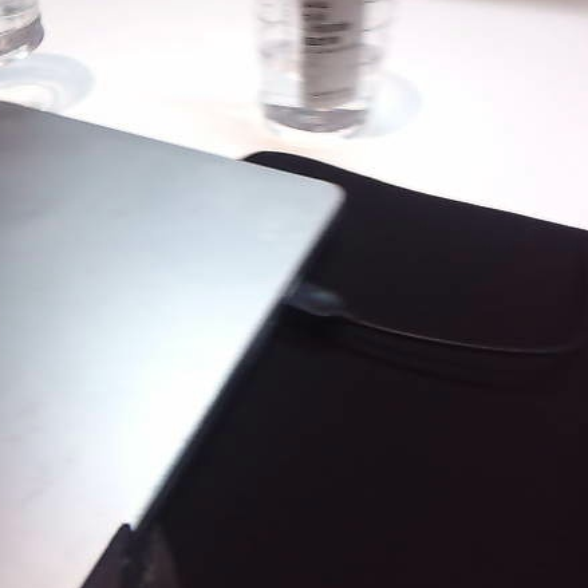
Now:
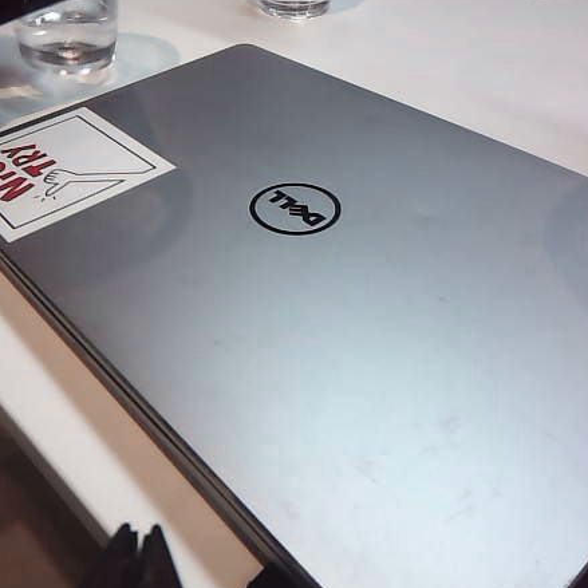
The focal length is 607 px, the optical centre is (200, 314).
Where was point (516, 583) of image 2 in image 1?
[77, 543]
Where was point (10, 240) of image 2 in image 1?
out of view
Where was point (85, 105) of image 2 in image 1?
out of view
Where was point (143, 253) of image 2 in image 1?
out of view
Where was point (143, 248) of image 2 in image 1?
out of view
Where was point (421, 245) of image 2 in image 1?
[21, 241]
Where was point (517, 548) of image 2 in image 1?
[81, 509]
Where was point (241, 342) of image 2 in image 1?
out of view
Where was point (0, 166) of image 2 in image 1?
out of view
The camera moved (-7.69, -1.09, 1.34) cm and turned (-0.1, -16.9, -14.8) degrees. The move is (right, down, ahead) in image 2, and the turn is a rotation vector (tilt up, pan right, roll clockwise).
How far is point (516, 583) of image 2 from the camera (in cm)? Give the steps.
In image 1: (77, 543)
Lens distortion: small
Corrected for the turn = (77, 543) rotated by (0.1, 16.9, 14.8) degrees = (203, 520)
Parallax in x = 203 − 516 = -313 px
Pixels from centre = 203 − 200 = 3 px
Depth = (focal length × move right − pixels from centre × move ahead) / parallax = (607 × (-7.69) − 3 × 1.34) / (-313) = (-4667.83 − 4.02) / (-313) = -4671.85 / (-313) = 14.9 cm
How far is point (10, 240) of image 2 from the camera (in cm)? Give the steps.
In image 1: out of view, so can't triangulate
Depth by eye ≈ 26.3 cm
